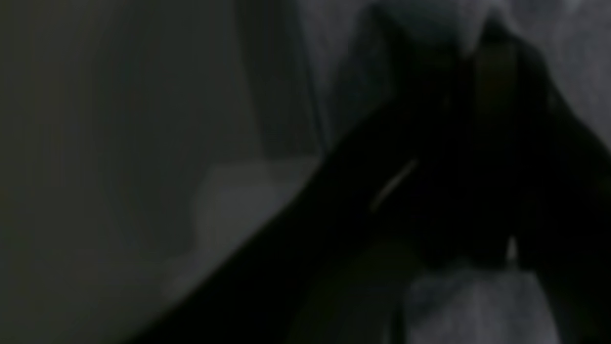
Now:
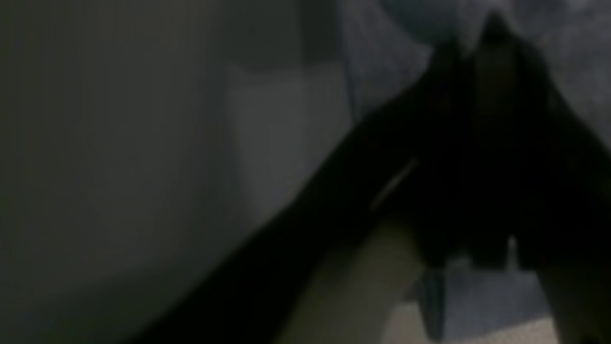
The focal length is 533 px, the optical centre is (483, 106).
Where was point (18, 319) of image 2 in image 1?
out of view
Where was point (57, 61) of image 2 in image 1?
out of view
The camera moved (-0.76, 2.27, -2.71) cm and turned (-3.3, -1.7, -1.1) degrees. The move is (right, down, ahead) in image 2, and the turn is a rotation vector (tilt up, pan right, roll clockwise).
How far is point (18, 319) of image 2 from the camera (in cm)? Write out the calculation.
In image 1: out of view, so can't triangulate
Depth by eye ≈ 16.3 cm
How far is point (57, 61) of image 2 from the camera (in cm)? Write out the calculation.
In image 1: out of view, so can't triangulate
Depth by eye ≈ 15.9 cm
